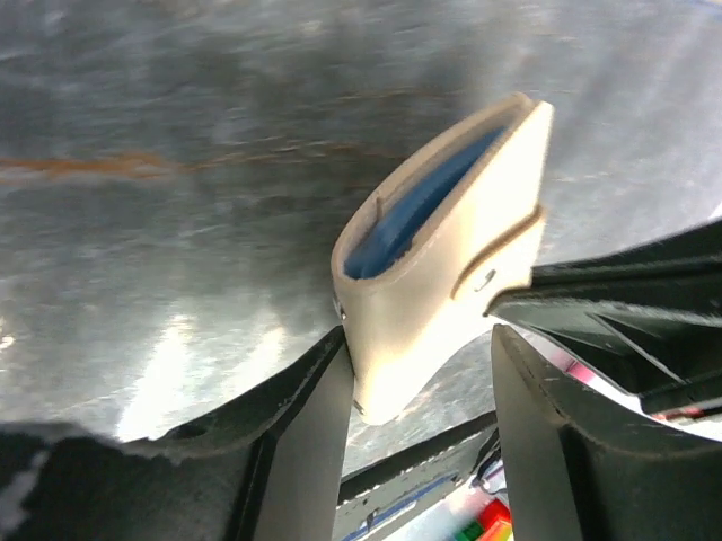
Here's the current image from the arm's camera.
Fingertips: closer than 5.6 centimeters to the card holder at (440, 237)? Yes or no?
yes
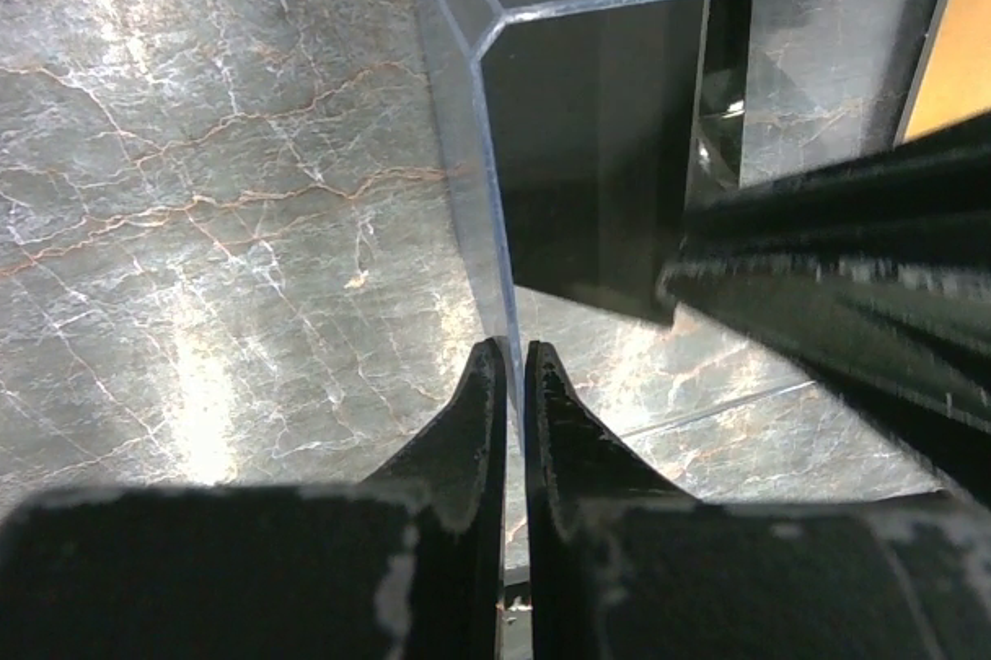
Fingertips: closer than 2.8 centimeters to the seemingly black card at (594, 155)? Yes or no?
no
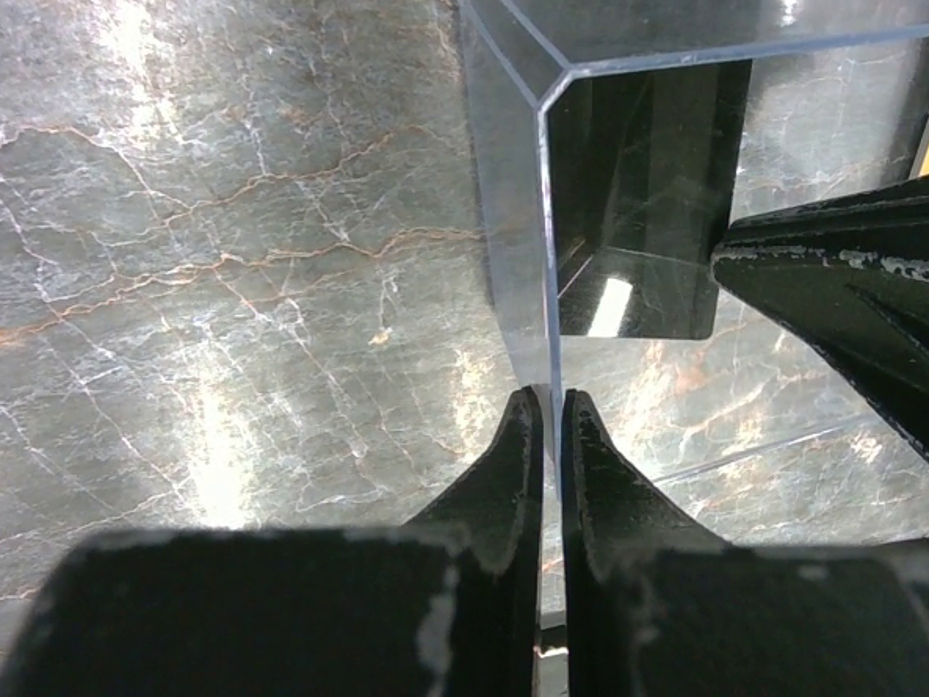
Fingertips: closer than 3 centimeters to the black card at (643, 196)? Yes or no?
no
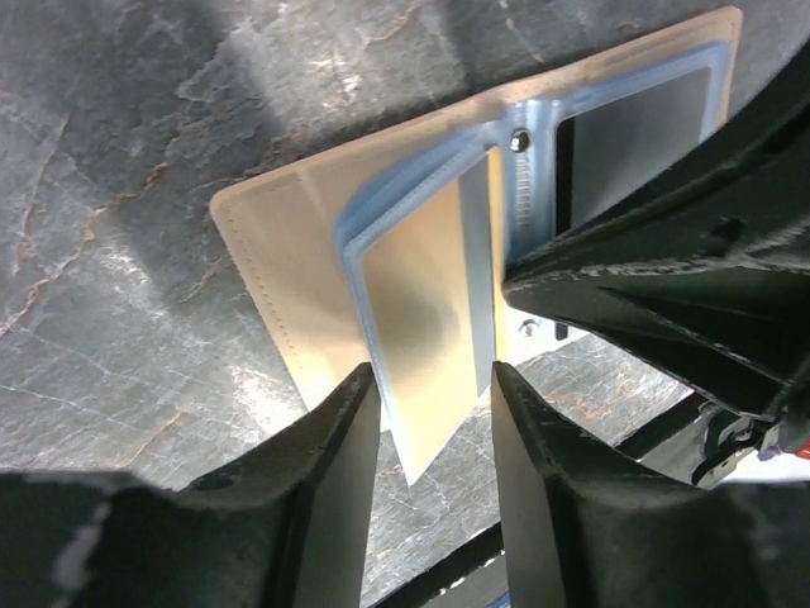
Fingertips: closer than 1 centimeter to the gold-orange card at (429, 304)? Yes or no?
no
